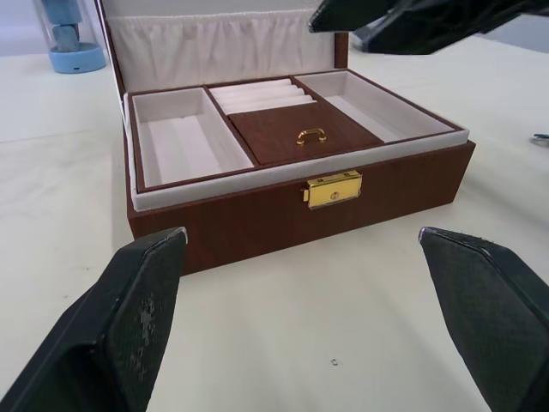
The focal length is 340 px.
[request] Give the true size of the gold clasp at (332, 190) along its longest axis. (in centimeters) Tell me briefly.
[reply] Taking its longest dimension, the gold clasp at (332, 190) measures about 3.7 cm.
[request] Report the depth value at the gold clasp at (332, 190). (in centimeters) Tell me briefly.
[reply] The range from the camera to the gold clasp at (332, 190) is 19.7 cm.
